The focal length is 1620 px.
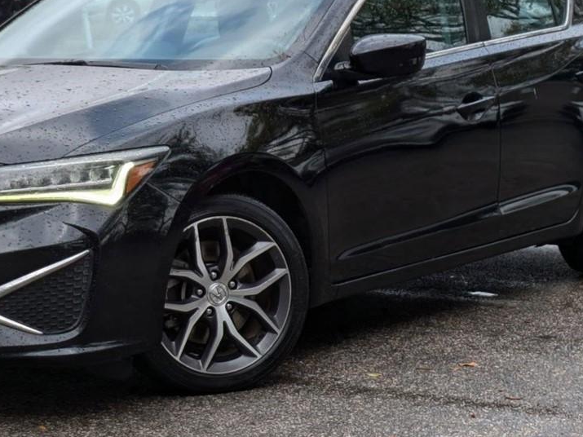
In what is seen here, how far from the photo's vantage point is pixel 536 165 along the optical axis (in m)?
6.93

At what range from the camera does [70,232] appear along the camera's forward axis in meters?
4.98

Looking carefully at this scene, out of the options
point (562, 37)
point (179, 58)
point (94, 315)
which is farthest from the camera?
point (562, 37)

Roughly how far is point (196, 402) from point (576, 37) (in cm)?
286

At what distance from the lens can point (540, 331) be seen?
6.50 meters

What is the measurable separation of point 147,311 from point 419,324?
5.81 ft

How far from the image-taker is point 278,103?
5.67 metres

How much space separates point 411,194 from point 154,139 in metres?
1.35

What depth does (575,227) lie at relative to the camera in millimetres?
7242

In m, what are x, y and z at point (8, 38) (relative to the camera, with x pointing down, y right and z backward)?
(-0.76, -1.19, -6.72)

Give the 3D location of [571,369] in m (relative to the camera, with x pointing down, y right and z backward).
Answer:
(0.54, 1.00, -5.88)

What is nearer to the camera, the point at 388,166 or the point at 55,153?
the point at 55,153

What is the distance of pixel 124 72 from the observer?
5.84 m

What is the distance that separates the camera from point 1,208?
4955 millimetres

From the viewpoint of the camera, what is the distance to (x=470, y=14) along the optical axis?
6.78 m

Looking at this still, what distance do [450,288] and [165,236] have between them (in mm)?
2487

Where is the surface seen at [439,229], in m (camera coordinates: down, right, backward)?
(0.04, 0.58, -6.41)

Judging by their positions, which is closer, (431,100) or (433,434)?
(433,434)

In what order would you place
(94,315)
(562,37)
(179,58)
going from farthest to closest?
(562,37) > (179,58) > (94,315)

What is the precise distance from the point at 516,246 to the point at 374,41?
1.42m

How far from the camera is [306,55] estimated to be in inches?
234

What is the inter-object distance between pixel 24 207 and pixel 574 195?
9.98 feet
